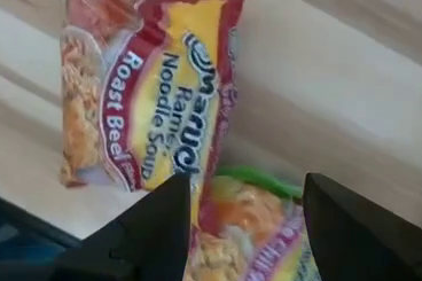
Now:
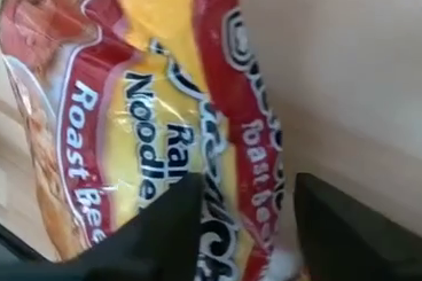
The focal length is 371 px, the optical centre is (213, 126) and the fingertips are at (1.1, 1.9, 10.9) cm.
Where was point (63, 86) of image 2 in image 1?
[117, 52]
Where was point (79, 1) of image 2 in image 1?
[132, 2]
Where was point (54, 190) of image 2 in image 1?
[89, 116]
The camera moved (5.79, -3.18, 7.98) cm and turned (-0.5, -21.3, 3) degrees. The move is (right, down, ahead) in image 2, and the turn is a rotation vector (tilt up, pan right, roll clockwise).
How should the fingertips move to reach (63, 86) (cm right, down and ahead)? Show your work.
Same point in image 1: (117, 52)
Lens distortion: small
Without the rotation = (117, 52) rotated by (0.5, 21.3, -3) degrees = (253, 52)
Parallax in x = 253 − 63 = 190 px
Pixels from centre = 253 − 213 = 40 px
Depth = (focal length × move right − pixels from centre × move ahead) ÷ parallax = (371 × 5.79 − 40 × 7.98) ÷ 190 = (2148.09 − 319.2) ÷ 190 = 1828.89 ÷ 190 = 9.6 cm
Right of the camera = (x − centre x) × depth ÷ focal length = (63 − 213) × 9.6 ÷ 371 = -3.9 cm
Down from the camera = (y − centre y) × depth ÷ focal length = (86 − 126) × 9.6 ÷ 371 = -1.0 cm
From the fingertips = (right, down, depth) − fingertips = (-3.9, -1.0, 9.6) − (1.1, 1.9, 10.9) = (-5.0, -2.9, -1.3) cm
If I closed now, would that point be between the fingertips? no
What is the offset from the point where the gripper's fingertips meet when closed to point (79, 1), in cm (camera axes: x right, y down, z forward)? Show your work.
Same point in image 1: (132, 2)
Lens distortion: small
Without the rotation = (132, 2) rotated by (0.5, 21.3, -3) degrees = (265, 1)
Parallax in x = 265 − 79 = 186 px
Pixels from centre = 265 − 213 = 52 px
Depth = (focal length × move right − pixels from centre × move ahead) ÷ parallax = (371 × 5.79 − 52 × 7.98) ÷ 186 = (2148.09 − 414.96) ÷ 186 = 1733.13 ÷ 186 = 9.3 cm
Right of the camera = (x − centre x) × depth ÷ focal length = (79 − 213) × 9.3 ÷ 371 = -3.4 cm
Down from the camera = (y − centre y) × depth ÷ focal length = (1 − 126) × 9.3 ÷ 371 = -3.1 cm
From the fingertips = (right, down, depth) − fingertips = (-3.4, -3.1, 9.3) − (1.1, 1.9, 10.9) = (-4.5, -5.0, -1.6) cm
If I closed now, would that point be between the fingertips? no
